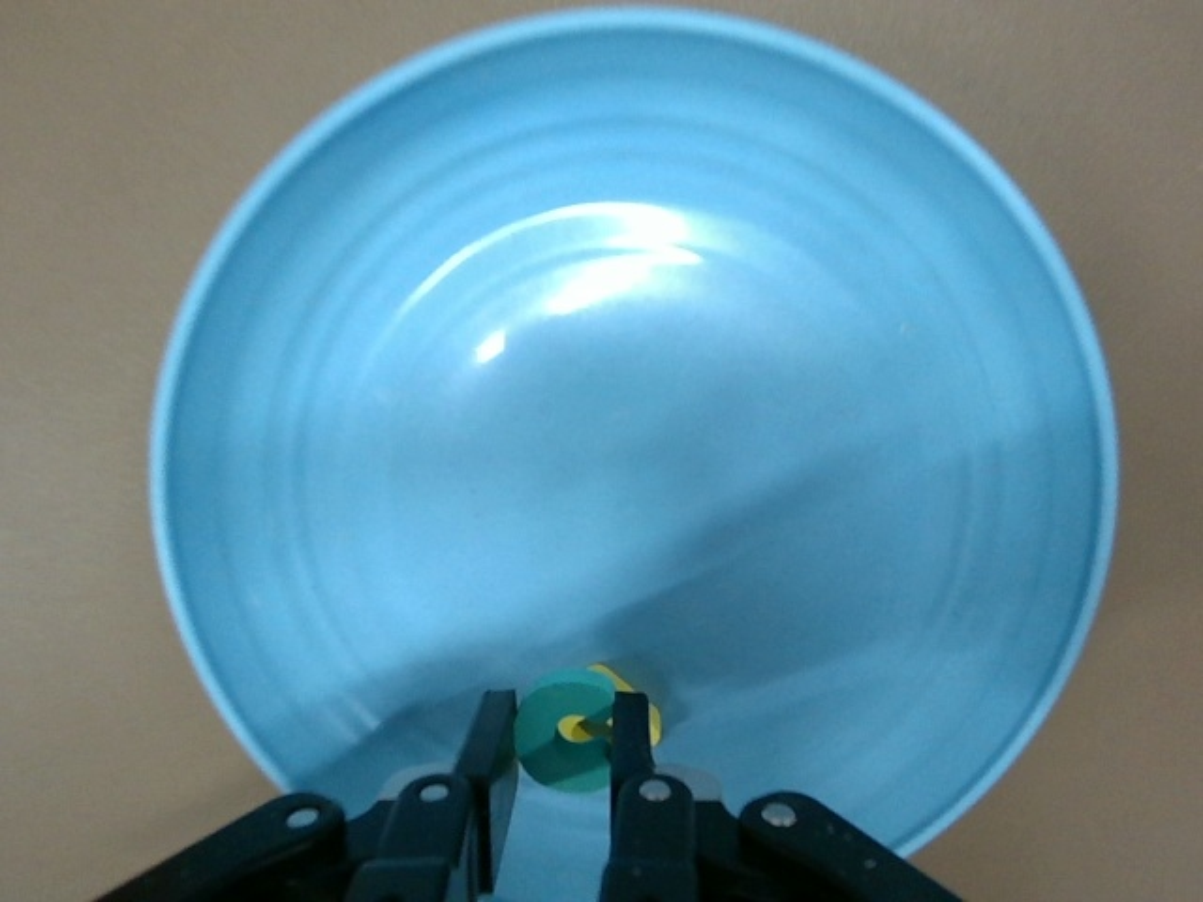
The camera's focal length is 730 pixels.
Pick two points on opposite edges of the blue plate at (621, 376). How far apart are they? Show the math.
Physical size ≈ 19.1 cm
Edge pixels: (161, 384), (1115, 458)
Apparent size = sqrt((1115 - 161)^2 + (458 - 384)^2) = 957 px
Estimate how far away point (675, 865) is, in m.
0.09
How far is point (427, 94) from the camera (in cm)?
13.9
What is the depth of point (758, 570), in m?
0.17
